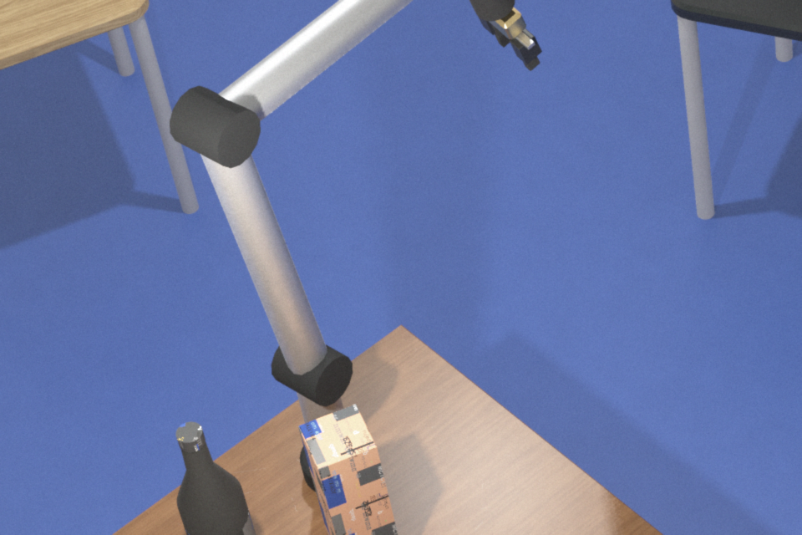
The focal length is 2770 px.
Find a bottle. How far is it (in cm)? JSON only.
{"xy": [209, 491], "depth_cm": 310.1}
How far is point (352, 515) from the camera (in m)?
3.17
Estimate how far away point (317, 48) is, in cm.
296.4
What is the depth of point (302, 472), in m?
3.37
